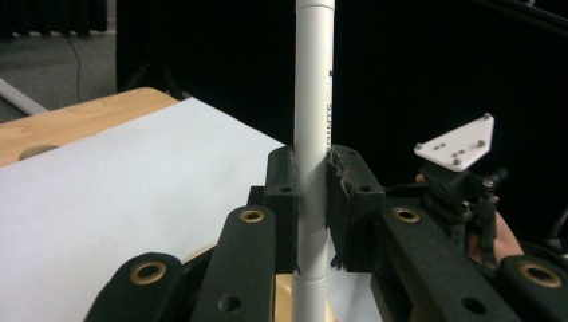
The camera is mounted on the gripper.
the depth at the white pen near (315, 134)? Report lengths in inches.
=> 3.5 inches
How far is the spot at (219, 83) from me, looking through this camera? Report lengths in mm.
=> 1161 millimetres
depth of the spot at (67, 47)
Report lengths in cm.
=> 192.8 centimetres
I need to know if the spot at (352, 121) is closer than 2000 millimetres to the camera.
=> yes
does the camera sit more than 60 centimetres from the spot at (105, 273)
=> no
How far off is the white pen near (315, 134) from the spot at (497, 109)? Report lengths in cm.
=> 90.4 centimetres
